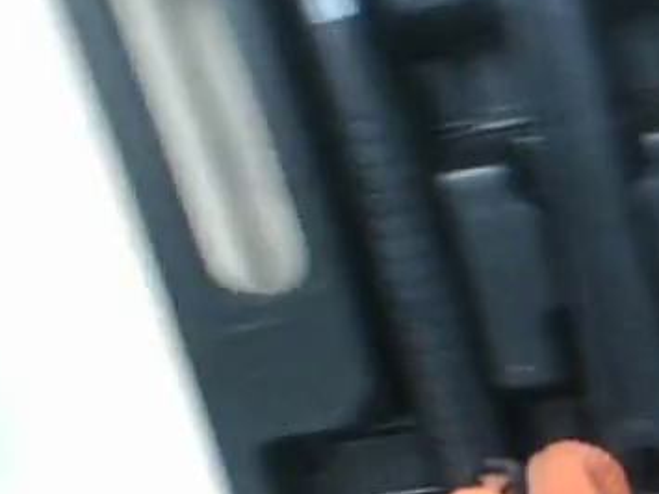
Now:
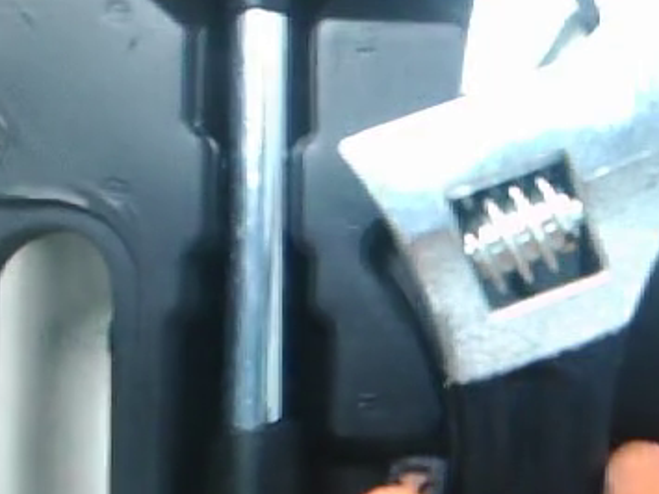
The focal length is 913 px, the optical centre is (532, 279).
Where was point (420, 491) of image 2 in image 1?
on the gripper
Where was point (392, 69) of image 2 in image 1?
out of view
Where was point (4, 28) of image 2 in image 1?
out of view
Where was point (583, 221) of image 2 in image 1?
out of view
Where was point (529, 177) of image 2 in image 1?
out of view
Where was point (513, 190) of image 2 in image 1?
out of view
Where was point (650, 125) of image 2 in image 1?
out of view
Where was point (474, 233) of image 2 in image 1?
out of view
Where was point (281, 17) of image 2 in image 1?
out of view
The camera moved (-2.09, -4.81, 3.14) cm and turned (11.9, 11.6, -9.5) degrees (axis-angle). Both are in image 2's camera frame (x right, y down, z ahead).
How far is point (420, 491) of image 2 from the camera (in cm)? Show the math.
Same point in image 1: it moves with the camera, so can't triangulate
Estimated depth: about 10.3 cm
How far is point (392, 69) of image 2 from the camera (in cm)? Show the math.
Same point in image 1: out of view, so can't triangulate
Estimated depth: about 17.9 cm
